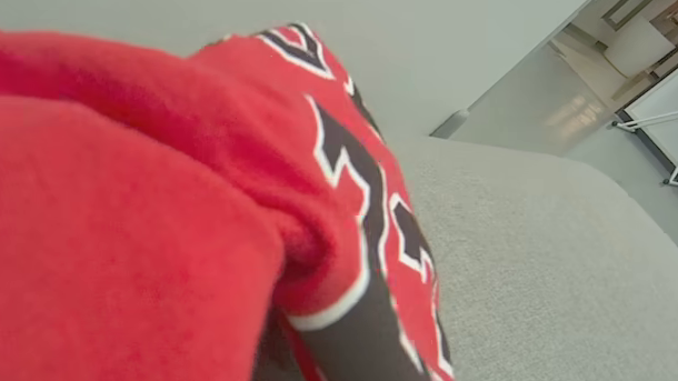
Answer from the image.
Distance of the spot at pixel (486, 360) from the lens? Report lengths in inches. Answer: Its depth is about 12.9 in.
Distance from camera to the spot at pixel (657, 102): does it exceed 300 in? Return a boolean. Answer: False
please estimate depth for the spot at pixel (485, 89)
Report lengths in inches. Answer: Approximately 42.8 in.
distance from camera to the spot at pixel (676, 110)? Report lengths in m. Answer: That's 3.559 m.
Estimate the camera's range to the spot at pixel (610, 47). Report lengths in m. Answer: 4.781 m or so.
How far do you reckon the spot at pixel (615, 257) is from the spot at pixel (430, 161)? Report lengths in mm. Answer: ~242 mm
